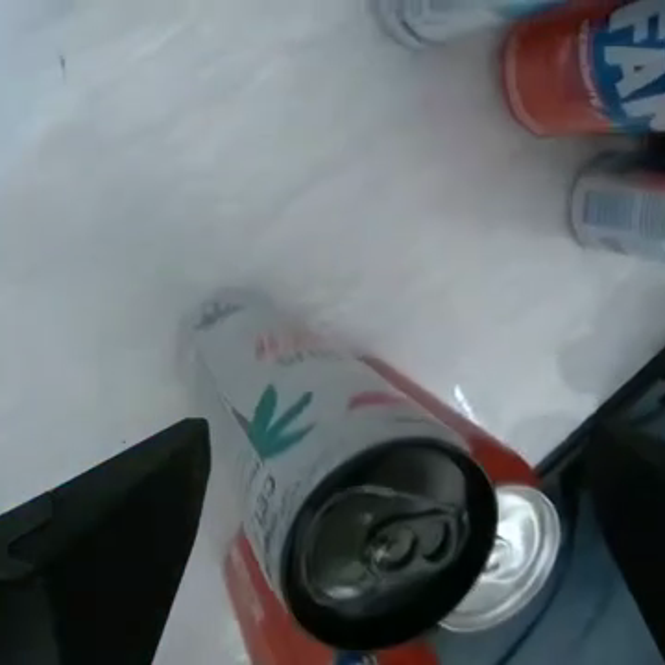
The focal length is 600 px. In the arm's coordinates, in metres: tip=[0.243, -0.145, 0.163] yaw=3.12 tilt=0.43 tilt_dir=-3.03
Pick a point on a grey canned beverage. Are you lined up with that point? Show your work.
Grey canned beverage: pixel (366, 499)
Spot straight below the gripper: (201, 280)
Gap right in the picture ≈ 0.003 m
Gap up in the picture ≈ -0.022 m
Picture right, in the arm's axes = (cos(yaw), sin(yaw)) = (cos(3.12), sin(3.12)) = (-1.000, 0.022)
Picture up, in the arm's axes = (-sin(yaw), cos(yaw)) = (-0.022, -1.000)
Move = gap right × picture right + gap up × picture up = 0.003 × (-1.000, 0.022) + (-0.022) × (-0.022, -1.000) = (-0.003, 0.022) m
New position = tip + move = (0.243, -0.145) + (-0.003, 0.022) = (0.240, -0.123) m
Distance to move = √((-0.003)² + 0.022²) = 0.022 m
Lined up (within 0.02 m)? 0.022 ≥ 0.02, so no
